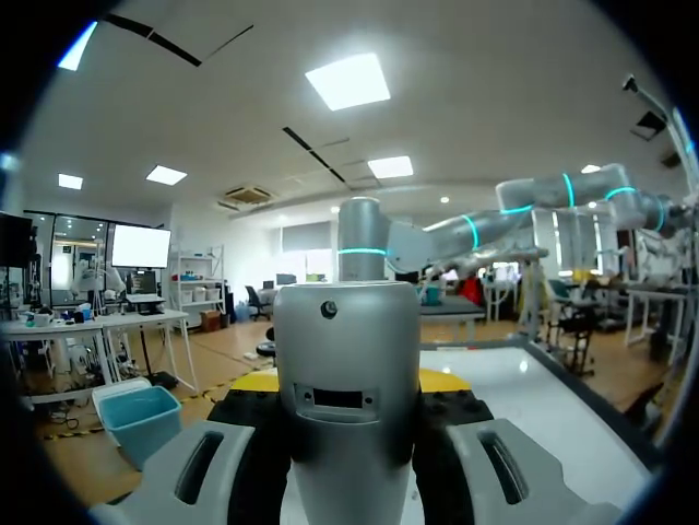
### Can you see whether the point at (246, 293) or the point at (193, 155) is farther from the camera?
The point at (246, 293).

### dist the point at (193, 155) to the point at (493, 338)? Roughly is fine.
4.9 meters.

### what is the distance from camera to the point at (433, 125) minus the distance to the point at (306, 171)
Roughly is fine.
-1.2 meters.

